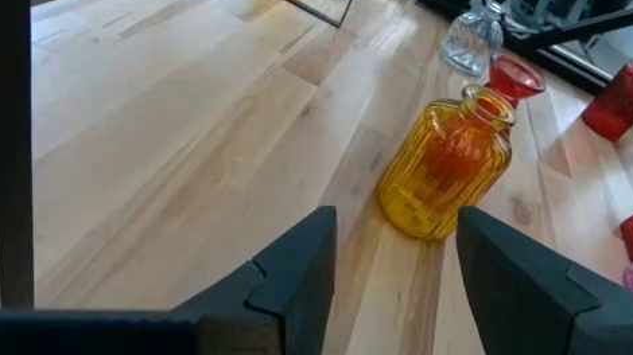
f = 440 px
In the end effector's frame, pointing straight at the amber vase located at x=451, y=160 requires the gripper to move down.
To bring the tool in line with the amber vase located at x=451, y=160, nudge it right.
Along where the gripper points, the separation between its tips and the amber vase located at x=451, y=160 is 0.14 m.
